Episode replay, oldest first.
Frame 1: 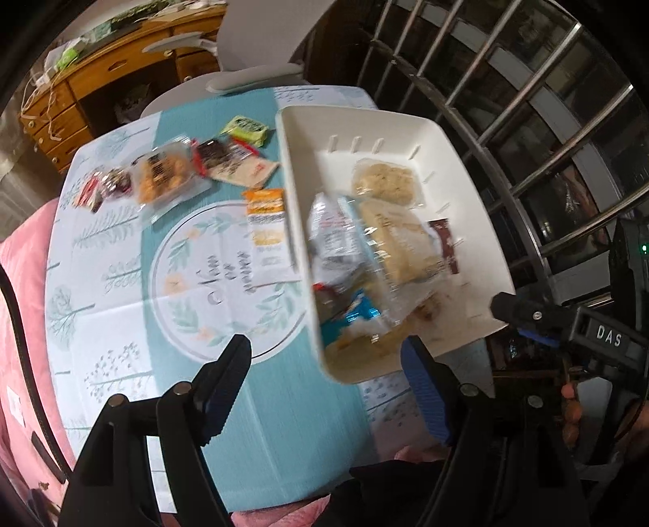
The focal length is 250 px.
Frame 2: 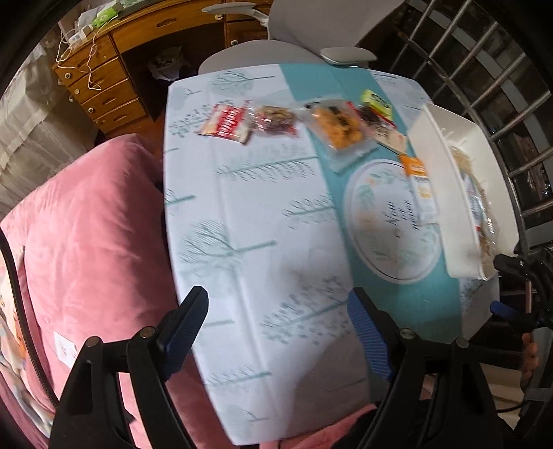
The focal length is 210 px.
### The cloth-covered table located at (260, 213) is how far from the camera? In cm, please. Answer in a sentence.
The cloth-covered table located at (260, 213) sits 27.7 centimetres from the camera.

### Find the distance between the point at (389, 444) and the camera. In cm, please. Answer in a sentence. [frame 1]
The camera is separated from the point at (389, 444) by 24.9 centimetres.

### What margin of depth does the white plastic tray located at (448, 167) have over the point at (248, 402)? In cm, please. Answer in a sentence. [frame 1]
The range offset of the white plastic tray located at (448, 167) beyond the point at (248, 402) is 7.7 centimetres.

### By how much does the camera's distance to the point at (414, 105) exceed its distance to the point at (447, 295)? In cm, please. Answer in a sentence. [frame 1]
The range offset of the point at (414, 105) beyond the point at (447, 295) is 16.3 centimetres.

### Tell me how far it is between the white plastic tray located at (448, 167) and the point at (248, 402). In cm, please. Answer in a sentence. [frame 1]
A string stretched from the white plastic tray located at (448, 167) to the point at (248, 402) would measure 40.8 centimetres.

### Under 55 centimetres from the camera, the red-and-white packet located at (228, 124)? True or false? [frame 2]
True

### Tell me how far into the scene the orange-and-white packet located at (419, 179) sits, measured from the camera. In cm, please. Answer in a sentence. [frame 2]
The orange-and-white packet located at (419, 179) sits 29.3 centimetres from the camera.

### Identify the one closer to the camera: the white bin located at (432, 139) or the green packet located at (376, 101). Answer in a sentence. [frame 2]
Between the green packet located at (376, 101) and the white bin located at (432, 139), the nearer to the camera turns out to be the white bin.

